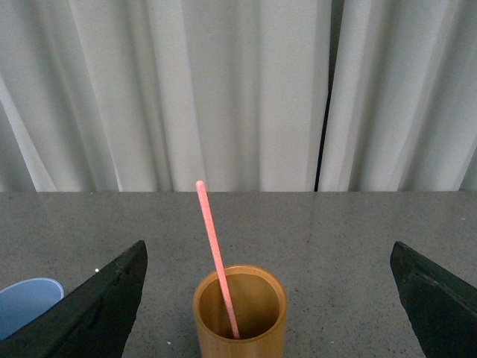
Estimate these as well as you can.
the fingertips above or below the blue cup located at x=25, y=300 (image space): above
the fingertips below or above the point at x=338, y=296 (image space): above
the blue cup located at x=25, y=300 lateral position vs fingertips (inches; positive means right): -9
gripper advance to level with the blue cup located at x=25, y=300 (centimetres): 12
